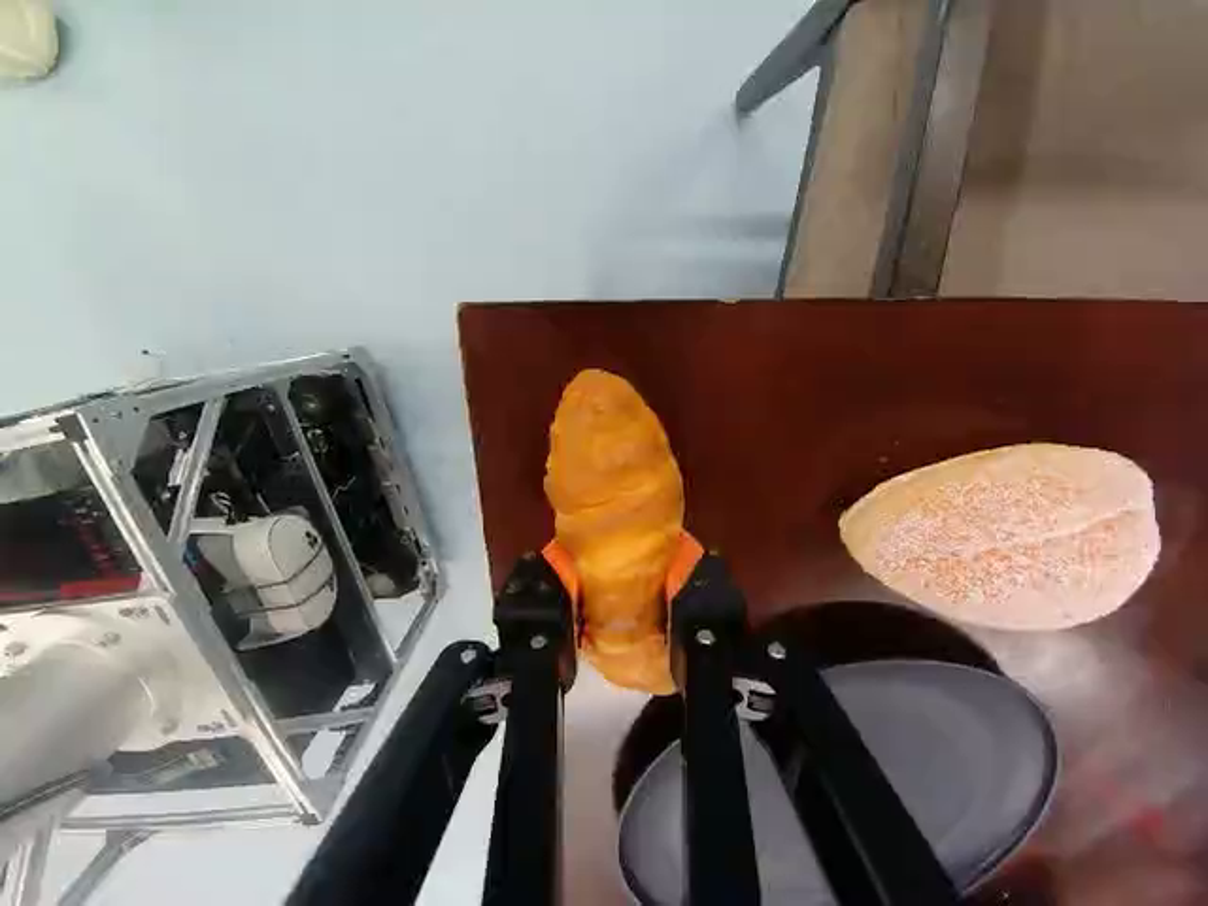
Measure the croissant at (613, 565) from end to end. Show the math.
True size ≈ 11.4 cm
Endpoints: (613, 374), (613, 682)
Apparent size = 682 - 374 = 308 px
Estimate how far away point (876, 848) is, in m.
0.080
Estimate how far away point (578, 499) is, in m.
0.152
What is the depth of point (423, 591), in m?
1.002
